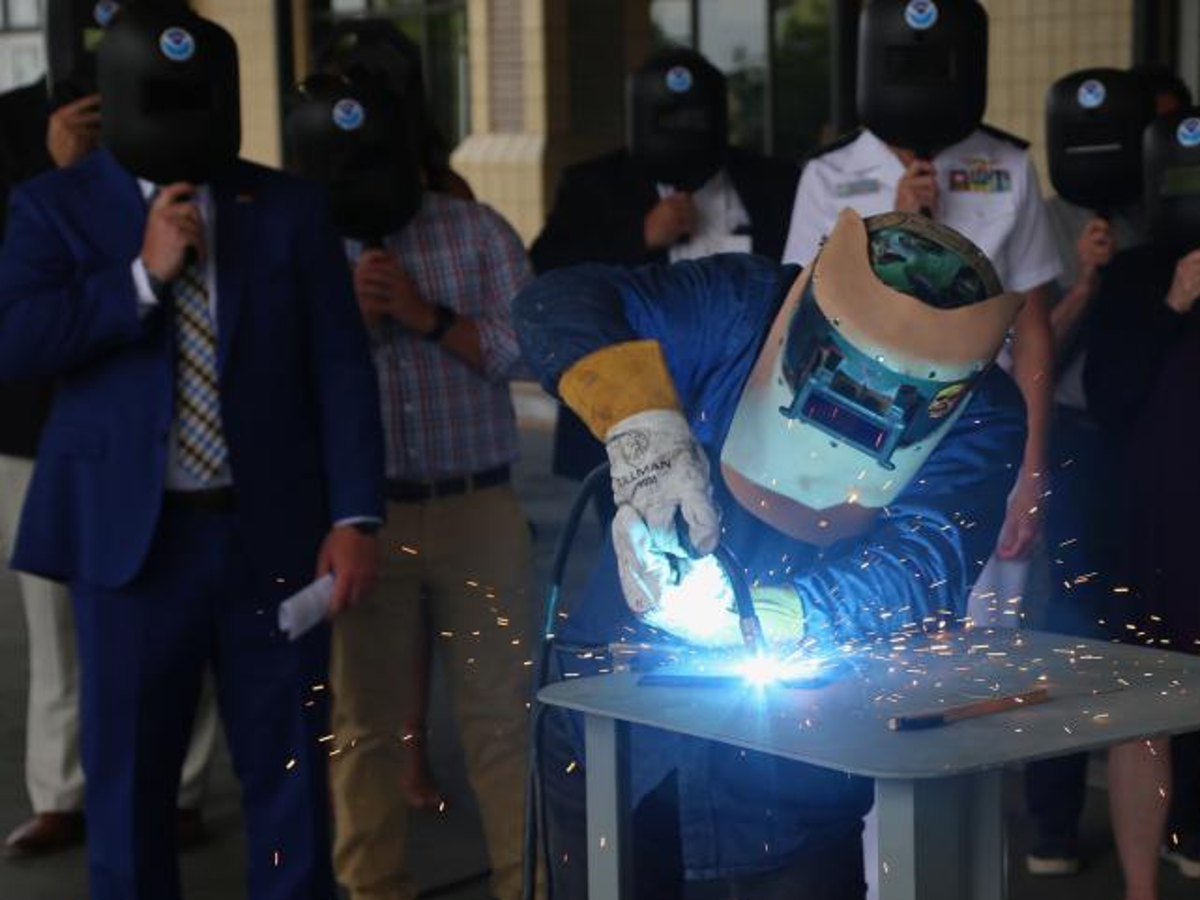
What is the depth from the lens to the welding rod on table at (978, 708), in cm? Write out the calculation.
Edge pixels: (889, 728), (1050, 693)
Physical span parallel to the image plane ≈ 19.3 cm
Span in pixels = √((1050 - 889)² + (728 - 693)²) = 165 px
Focal length ≈ 2280 px
Depth = focal length · physical span / span in pixels = 2280 · 19.3 / 165 = 266.7 cm
